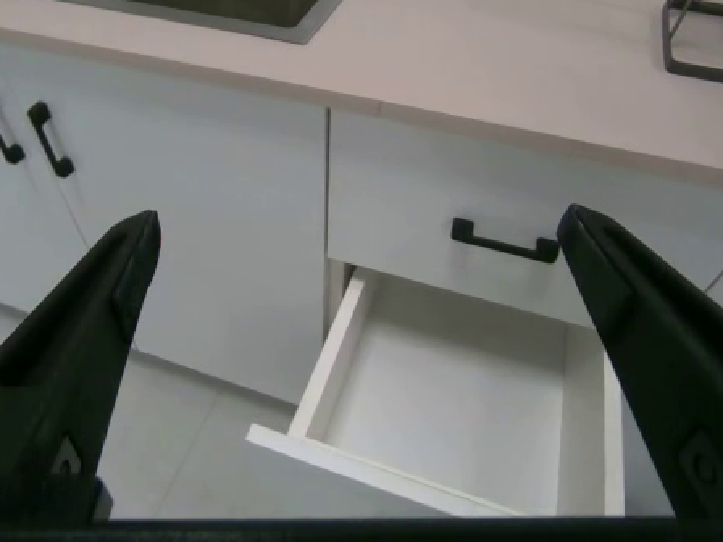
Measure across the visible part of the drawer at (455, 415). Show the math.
True span ≈ 32.6 cm
Edges: (312, 377), (622, 460)
Span in pixels = √((622 − 312)² + (460 − 377)²) = 321 px
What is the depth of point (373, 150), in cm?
50.0
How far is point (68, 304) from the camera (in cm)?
9.4
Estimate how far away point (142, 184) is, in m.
0.645
